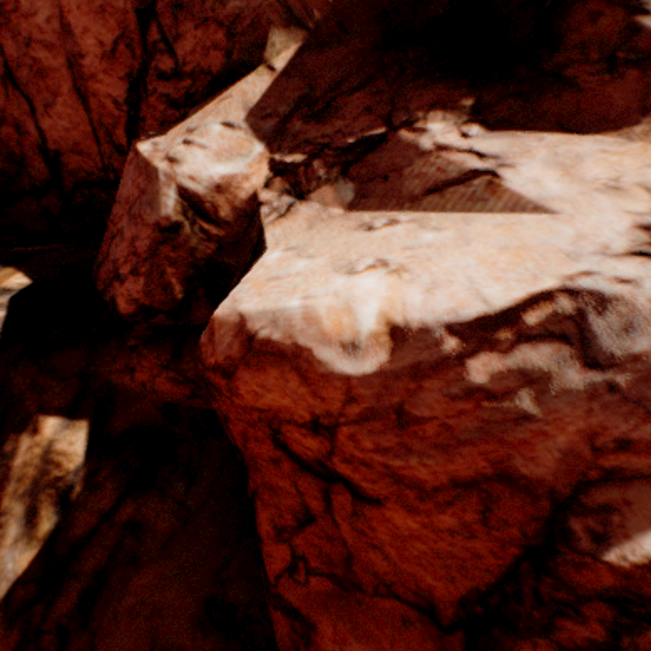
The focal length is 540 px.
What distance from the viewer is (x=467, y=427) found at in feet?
21.8

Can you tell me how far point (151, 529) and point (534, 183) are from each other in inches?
362

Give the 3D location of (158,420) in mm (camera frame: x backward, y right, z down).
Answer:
(-10995, -3504, 1946)

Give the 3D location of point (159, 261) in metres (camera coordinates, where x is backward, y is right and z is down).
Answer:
(-10.68, -3.43, -1.33)

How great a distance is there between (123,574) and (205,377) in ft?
13.2

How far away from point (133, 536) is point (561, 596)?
7.04m

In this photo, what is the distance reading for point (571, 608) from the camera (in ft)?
21.7

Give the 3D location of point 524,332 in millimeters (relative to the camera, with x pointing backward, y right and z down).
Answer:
(-6681, 2367, 54)

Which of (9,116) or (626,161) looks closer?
(626,161)

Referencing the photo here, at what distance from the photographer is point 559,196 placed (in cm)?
892

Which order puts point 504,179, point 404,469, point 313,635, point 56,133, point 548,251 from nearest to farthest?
1. point 404,469
2. point 548,251
3. point 313,635
4. point 504,179
5. point 56,133

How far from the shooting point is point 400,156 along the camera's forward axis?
1094 cm

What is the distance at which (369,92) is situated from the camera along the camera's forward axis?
40.2ft

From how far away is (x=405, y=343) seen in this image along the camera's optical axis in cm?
671

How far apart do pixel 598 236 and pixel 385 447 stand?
4.37 m

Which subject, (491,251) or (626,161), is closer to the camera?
(491,251)

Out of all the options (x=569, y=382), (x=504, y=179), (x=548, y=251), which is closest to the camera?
(x=569, y=382)

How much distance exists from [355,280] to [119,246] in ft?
21.0

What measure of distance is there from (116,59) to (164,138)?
493cm

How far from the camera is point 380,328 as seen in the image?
691cm

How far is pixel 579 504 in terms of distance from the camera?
6.61 metres

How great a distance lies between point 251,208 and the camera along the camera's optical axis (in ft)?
36.3

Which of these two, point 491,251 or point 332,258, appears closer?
point 491,251
